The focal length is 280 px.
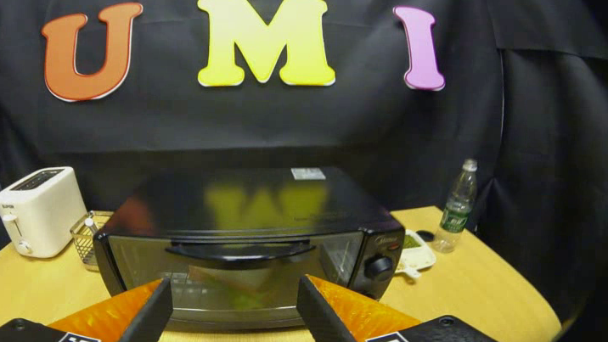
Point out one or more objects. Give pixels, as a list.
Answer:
- glass door (242,246)

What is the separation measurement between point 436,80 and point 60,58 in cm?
98.2

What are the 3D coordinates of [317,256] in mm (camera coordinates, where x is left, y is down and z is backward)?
(-16, 92, -247)

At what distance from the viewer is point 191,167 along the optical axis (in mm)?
554

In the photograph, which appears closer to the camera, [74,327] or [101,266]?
[74,327]

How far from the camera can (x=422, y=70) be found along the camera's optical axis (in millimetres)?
644

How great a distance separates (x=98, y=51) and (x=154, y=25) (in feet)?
0.49

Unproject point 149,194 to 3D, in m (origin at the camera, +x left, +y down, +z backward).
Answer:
(0.190, 0.035, -0.295)

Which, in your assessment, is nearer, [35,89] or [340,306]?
[340,306]

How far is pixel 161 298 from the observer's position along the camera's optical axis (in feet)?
0.36

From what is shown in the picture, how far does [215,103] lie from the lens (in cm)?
53.7

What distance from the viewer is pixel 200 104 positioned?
52.8 centimetres

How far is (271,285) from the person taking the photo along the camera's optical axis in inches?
10.09

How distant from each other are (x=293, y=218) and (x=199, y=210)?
0.10 metres

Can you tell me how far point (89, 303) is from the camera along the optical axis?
0.841 ft

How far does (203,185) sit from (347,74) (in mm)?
458

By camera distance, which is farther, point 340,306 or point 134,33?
point 134,33

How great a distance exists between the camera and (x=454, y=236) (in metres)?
0.46
